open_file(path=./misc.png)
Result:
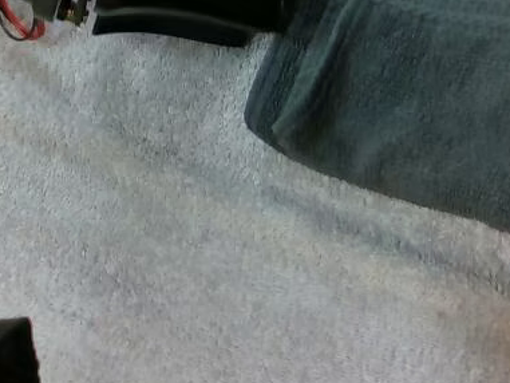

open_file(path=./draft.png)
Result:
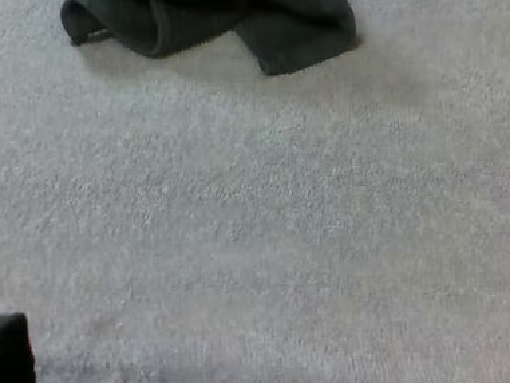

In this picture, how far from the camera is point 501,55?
About 478mm.
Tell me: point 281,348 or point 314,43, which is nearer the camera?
Point 281,348.
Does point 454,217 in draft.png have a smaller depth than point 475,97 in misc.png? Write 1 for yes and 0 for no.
0
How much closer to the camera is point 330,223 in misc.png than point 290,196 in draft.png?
72mm.
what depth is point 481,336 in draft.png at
About 357mm.
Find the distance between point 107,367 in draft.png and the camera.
About 376mm.
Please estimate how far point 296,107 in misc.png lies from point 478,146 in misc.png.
About 81mm.
